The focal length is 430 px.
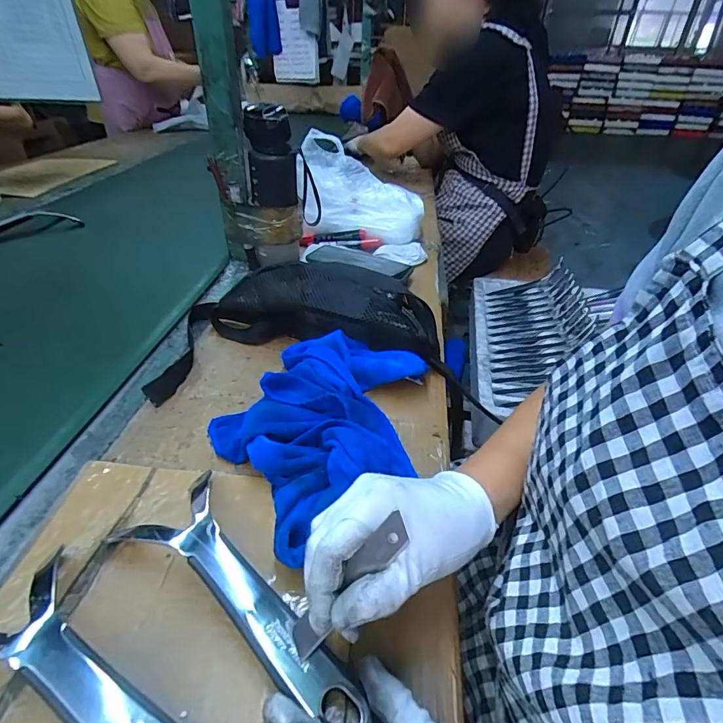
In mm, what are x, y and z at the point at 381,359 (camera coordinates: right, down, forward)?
(22, -3, 481)

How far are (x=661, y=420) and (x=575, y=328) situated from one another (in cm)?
78.9

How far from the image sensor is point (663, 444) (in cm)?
18.3

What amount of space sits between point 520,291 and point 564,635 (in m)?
0.991

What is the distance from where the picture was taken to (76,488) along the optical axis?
0.361 metres

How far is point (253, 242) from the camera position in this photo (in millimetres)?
685

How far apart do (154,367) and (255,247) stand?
0.916 ft

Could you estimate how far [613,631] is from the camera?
0.185 meters

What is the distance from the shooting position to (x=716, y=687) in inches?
5.69

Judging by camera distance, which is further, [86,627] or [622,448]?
[86,627]

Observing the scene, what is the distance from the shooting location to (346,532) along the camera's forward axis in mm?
244

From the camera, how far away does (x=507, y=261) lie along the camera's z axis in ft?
4.061

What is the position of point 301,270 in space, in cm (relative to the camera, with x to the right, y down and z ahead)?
(-7.4, -11.3, 53.2)

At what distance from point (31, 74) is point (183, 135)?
128.3 cm

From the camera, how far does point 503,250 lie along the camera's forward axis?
1.192 meters

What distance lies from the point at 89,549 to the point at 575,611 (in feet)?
1.077

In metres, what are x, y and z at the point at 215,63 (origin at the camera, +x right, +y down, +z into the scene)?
(-0.195, -0.398, 0.574)

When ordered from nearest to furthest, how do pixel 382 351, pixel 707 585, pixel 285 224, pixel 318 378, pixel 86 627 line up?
pixel 707 585
pixel 86 627
pixel 318 378
pixel 382 351
pixel 285 224

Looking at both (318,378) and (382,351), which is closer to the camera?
(318,378)

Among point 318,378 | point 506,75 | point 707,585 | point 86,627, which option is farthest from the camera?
point 506,75

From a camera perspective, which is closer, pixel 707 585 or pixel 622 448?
pixel 707 585

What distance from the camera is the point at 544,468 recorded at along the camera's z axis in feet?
0.813

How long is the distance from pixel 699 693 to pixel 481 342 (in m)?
0.782
